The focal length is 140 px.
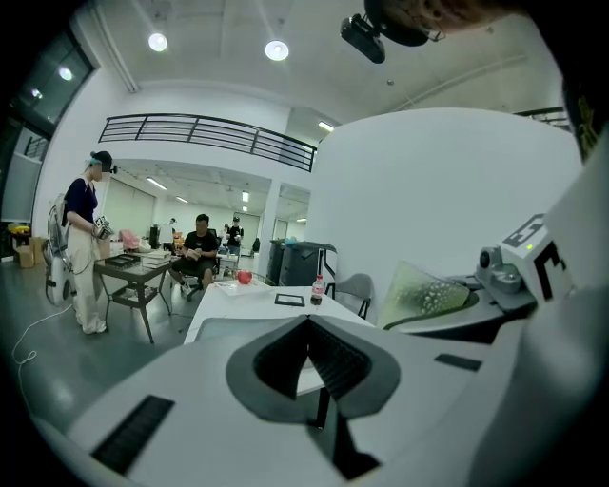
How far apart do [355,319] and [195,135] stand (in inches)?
169.69

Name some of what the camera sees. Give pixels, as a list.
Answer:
- cup [422, 295]

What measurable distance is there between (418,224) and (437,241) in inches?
9.67

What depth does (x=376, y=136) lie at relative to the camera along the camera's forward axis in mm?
1640

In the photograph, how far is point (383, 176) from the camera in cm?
153.9

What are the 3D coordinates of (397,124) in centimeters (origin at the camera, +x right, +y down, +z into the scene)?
(116.9, -153.1, 132.2)

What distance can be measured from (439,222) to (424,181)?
1.419ft

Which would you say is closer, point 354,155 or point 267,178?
point 354,155

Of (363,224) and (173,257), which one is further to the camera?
(173,257)

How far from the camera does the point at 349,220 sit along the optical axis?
6.584ft

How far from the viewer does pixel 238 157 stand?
2673mm

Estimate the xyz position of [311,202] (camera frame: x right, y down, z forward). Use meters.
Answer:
(0.148, -0.961, 3.192)

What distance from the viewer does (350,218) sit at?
2.003 metres

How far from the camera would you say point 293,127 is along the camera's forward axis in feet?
12.390

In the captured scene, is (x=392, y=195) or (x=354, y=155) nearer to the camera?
(x=392, y=195)

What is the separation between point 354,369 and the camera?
6.8cm

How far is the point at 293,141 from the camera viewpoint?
10.433 feet

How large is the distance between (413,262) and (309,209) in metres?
2.455
